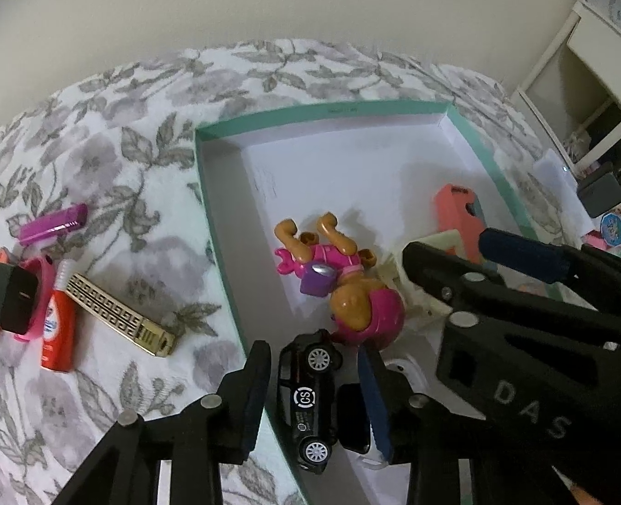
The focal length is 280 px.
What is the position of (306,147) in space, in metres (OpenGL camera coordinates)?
(-0.003, 0.080, -0.205)

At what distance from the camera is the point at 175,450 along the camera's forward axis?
5.2 centimetres

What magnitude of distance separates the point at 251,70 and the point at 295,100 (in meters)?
0.071

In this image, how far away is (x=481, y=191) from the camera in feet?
0.719

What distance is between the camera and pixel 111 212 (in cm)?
16.8

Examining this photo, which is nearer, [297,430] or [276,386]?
[297,430]

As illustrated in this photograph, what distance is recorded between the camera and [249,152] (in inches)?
7.73

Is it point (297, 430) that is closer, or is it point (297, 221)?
point (297, 430)

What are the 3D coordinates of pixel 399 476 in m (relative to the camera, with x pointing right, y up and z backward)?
(0.054, -0.133, -0.124)

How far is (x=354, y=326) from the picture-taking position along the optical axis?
12.4cm

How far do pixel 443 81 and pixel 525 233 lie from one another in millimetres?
236

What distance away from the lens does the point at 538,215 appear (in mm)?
228

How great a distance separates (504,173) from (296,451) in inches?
12.12

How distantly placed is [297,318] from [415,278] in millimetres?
71

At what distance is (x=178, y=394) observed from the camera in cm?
13.2

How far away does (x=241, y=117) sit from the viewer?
0.574 ft

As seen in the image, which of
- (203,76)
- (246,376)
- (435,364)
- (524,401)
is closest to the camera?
(524,401)

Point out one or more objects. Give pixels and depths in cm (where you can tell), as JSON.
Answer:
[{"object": "black toy car", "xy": [311, 402], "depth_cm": 11.2}, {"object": "box", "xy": [217, 218]}]
